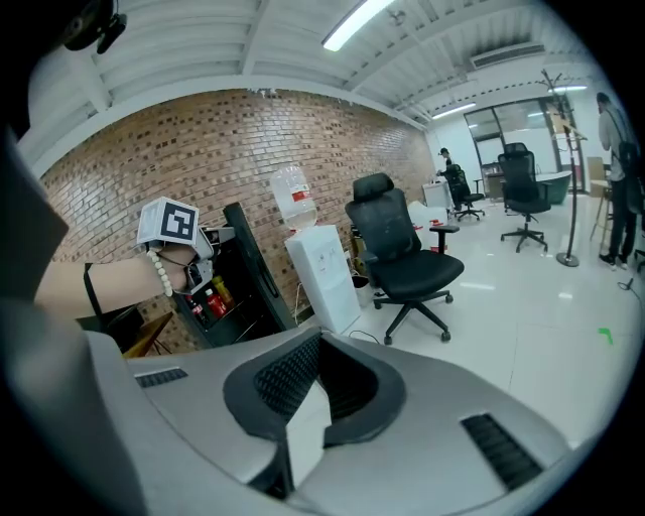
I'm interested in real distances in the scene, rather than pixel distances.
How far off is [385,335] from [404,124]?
4392mm

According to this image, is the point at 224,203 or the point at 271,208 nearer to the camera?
the point at 224,203

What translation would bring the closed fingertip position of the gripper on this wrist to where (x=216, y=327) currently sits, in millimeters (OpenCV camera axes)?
(-473, 302, 484)

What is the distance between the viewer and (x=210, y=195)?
0.996 meters

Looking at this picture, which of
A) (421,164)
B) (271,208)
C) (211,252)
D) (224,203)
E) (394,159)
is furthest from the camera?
(421,164)

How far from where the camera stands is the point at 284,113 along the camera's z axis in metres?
1.261

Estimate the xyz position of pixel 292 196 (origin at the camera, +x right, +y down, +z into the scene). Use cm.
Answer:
(-16.7, -35.7, 94.1)

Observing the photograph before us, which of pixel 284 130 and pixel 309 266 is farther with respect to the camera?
pixel 284 130

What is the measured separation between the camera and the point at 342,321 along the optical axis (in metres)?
1.129

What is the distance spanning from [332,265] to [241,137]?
1.354m

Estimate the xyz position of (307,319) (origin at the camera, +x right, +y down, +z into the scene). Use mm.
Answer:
(-109, 699, 1467)

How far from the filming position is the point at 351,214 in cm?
121.2

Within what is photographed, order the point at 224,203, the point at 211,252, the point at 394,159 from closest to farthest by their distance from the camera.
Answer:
the point at 211,252 → the point at 224,203 → the point at 394,159

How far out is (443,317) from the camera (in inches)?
34.64

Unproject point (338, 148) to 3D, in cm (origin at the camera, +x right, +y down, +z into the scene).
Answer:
(24.0, -126.4, 165.5)

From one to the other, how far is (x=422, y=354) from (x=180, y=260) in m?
1.210

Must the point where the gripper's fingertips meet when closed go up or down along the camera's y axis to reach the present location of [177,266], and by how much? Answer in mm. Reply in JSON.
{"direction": "up", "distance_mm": 28}

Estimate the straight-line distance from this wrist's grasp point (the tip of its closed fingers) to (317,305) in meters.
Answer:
1.131

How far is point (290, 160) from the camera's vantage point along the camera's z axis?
1343 mm

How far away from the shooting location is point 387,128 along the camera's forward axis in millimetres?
2292

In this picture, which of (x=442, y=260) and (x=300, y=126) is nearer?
(x=442, y=260)

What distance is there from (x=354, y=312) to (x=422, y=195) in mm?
3424

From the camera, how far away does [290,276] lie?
55.18 inches

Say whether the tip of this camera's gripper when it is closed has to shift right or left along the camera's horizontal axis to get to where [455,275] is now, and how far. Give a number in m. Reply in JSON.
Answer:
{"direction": "right", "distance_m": 0.747}

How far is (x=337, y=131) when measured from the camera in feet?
5.367

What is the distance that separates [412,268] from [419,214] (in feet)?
5.859

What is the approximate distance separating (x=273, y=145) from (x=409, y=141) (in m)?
3.410
